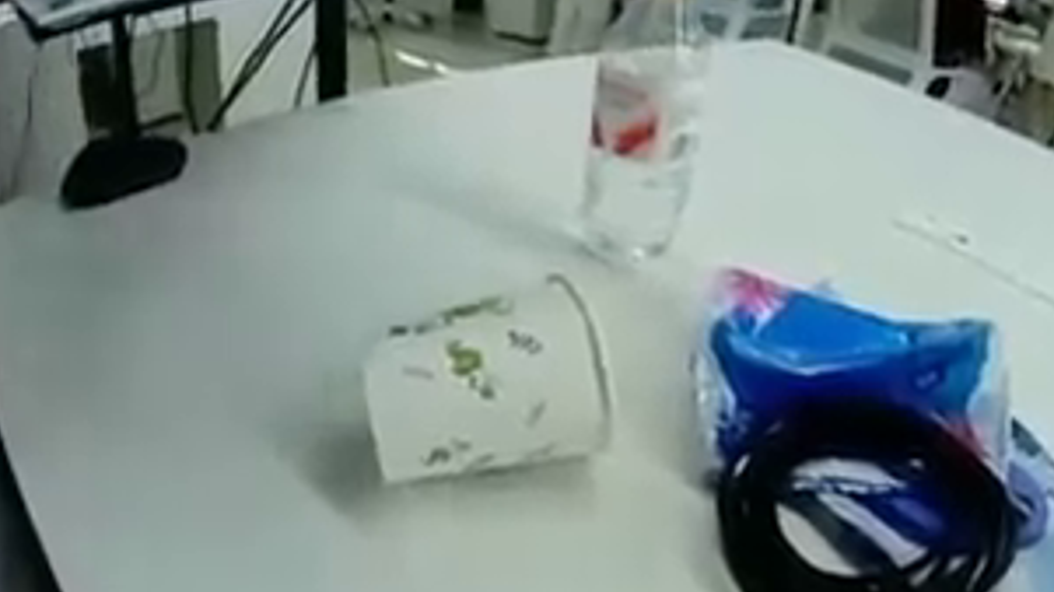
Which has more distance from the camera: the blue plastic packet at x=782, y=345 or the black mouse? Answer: The black mouse.
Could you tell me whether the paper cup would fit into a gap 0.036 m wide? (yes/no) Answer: No.
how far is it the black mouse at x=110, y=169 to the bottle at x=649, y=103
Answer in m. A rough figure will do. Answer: 0.38 m.
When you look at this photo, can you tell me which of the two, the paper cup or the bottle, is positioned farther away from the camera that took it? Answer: The bottle.
